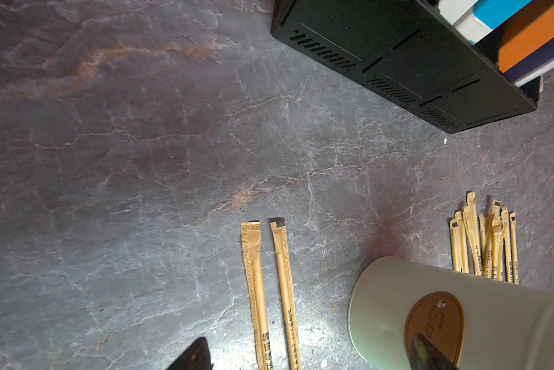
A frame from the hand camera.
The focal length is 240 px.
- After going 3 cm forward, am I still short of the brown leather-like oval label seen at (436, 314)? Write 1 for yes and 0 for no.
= 1
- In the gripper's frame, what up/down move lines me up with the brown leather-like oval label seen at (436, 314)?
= 4.7 cm down
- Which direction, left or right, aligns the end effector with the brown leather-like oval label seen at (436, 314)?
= right
